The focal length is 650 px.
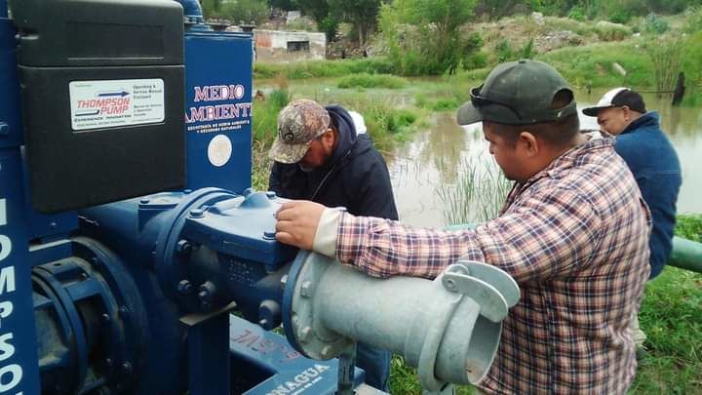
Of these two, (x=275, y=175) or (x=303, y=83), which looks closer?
(x=275, y=175)

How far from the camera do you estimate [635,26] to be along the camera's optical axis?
100 feet

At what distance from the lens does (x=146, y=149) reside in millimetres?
1152

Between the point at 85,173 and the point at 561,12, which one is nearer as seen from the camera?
the point at 85,173

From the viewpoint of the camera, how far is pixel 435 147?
10.9 m

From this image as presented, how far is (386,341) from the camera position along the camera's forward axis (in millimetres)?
1084

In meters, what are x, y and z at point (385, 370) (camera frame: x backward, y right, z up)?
(-2.51, 0.13, -0.67)

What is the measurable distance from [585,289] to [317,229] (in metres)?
0.59

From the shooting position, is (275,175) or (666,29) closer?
(275,175)

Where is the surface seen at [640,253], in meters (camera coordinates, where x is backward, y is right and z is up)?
(-1.39, 0.62, -0.12)

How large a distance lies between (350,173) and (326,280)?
131 cm

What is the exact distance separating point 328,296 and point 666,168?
7.65ft

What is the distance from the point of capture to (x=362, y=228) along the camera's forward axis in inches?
46.7

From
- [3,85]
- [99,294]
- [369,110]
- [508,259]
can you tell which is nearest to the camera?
[3,85]

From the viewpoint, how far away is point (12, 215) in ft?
3.52

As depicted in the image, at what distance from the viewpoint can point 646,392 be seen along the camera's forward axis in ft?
9.42

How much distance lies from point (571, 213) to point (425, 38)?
2584 cm

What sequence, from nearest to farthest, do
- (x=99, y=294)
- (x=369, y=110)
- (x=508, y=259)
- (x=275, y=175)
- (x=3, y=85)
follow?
(x=3, y=85)
(x=508, y=259)
(x=99, y=294)
(x=275, y=175)
(x=369, y=110)

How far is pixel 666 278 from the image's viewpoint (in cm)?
417

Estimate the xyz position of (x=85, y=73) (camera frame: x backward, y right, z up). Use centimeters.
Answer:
(-103, -42, 20)

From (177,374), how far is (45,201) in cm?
85

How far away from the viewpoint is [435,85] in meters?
20.9

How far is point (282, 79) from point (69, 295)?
1327cm
